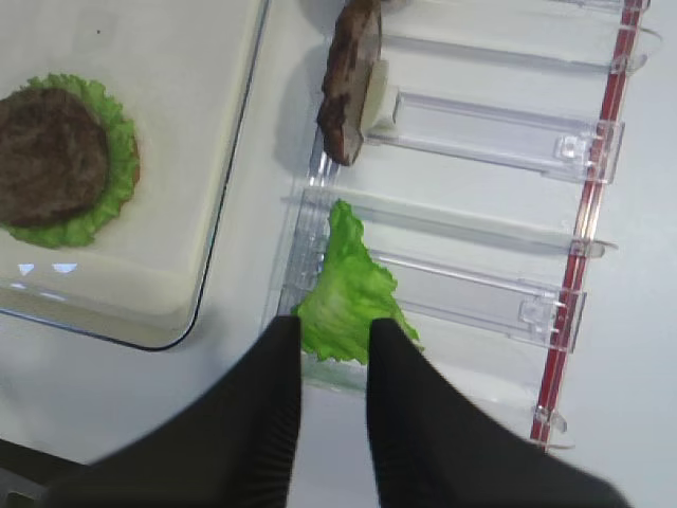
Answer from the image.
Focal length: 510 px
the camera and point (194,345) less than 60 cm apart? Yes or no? Yes
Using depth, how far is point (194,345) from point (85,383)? Roughly 8 cm
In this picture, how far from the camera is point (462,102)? Roughly 33 cm
